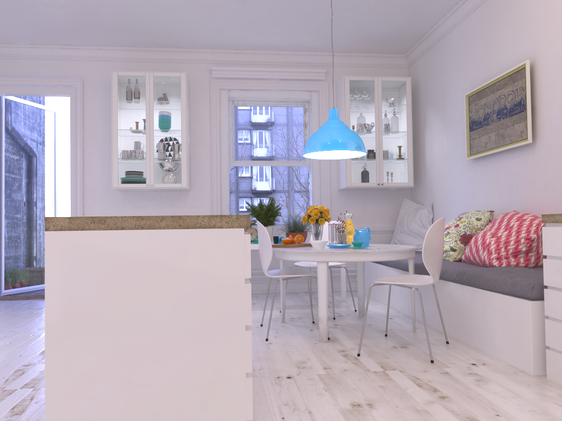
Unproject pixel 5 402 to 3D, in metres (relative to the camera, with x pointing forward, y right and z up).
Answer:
(2.26, -1.28, -0.89)

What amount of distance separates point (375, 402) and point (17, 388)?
1.78 m

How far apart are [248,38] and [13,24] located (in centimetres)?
245

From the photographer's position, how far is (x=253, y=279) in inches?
231

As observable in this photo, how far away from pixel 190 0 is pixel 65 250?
3676 mm

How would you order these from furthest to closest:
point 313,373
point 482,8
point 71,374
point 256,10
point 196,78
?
point 196,78 → point 256,10 → point 482,8 → point 313,373 → point 71,374

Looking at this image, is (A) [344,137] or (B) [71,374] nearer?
(B) [71,374]

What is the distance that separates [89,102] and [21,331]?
2928 mm

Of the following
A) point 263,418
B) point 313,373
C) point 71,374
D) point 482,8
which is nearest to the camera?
point 71,374

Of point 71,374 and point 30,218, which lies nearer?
point 71,374

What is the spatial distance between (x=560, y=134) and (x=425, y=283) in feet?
4.81

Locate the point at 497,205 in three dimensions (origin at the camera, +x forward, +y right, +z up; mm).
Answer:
(4197, 1867, 45)

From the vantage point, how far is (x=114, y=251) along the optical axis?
157 cm

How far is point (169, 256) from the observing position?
159cm

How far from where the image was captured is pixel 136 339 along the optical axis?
1568mm

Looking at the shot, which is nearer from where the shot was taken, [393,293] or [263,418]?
[263,418]

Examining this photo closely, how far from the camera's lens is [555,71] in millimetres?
3448

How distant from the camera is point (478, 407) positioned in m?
2.12

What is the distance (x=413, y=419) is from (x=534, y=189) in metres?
2.41

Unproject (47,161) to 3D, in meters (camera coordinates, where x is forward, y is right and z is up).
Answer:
(6.49, -3.12, 0.65)

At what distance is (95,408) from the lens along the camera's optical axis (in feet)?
5.07

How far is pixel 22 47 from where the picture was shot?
5605mm

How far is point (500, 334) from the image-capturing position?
2.84 m
